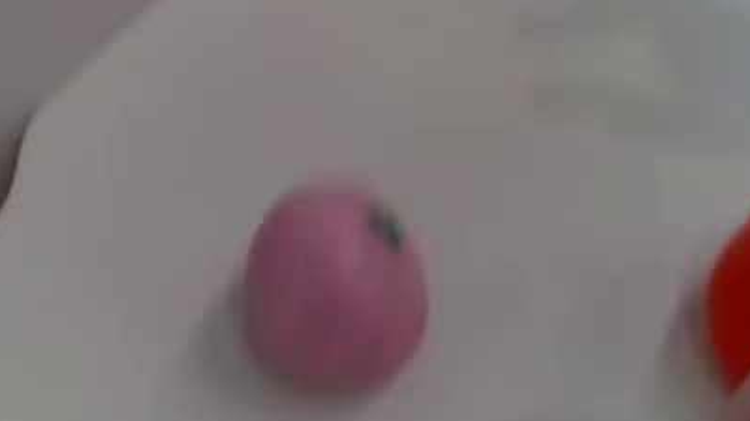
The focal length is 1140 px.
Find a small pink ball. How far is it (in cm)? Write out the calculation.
Pixel: (337, 286)
Opposite edges: (335, 183), (335, 397)
Apparent size = 397 - 183 = 214 px
Real size ≈ 6.8 cm
Distance from the camera = focal length × real size / apparent size = 1140 × 6.8 / 214 = 36.2 cm
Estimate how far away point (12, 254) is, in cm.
41.3
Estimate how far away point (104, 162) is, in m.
0.45
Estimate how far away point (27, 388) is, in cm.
37.6
